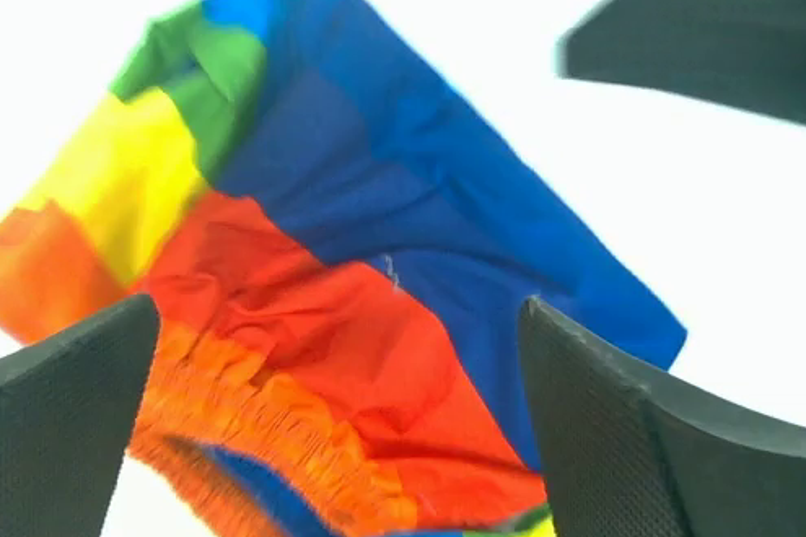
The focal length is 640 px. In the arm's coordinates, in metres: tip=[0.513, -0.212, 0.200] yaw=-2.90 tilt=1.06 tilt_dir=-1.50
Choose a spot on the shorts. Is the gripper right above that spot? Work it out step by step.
Shorts: pixel (326, 311)
Where the gripper would land: (256, 319)
Error right in the picture ≈ 0.033 m
Error up in the picture ≈ 0.004 m
Picture right, in the arm's axes = (cos(yaw), sin(yaw)) = (cos(-2.90), sin(-2.90)) = (-0.971, -0.239)
Picture up, in the arm's axes = (-sin(yaw), cos(yaw)) = (0.239, -0.971)
Move = error right × picture right + error up × picture up = 0.033 × (-0.971, -0.239) + 0.004 × (0.239, -0.971) = (-0.031, -0.012) m
Target = tip + move = (0.513, -0.212) + (-0.031, -0.012) = (0.482, -0.224) m
Length of the move = √((-0.031)² + (-0.012)²) = 0.033 m
Lined up (within 0.02 m)? 0.033 ≥ 0.02, so no
